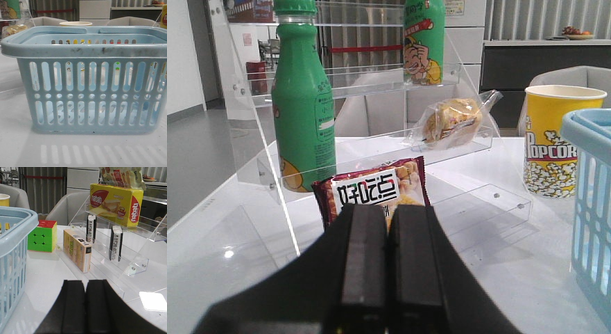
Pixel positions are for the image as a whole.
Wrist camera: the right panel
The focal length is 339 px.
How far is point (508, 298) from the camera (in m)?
0.368
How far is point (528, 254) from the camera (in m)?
0.441
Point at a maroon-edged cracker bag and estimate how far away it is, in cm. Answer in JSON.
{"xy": [371, 191], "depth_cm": 37.3}
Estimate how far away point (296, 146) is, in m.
0.369
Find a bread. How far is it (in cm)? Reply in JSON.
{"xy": [451, 122], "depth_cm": 47.0}
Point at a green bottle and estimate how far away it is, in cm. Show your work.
Location: (302, 104)
Edge pixels: (272, 97), (331, 91)
Size in pixels = √((331 - 272)² + (97 - 91)²) = 59 px
True size ≈ 6.2 cm
Depth = focal length · true size / size in pixels = 339 · 6.2 / 59 = 35.6 cm
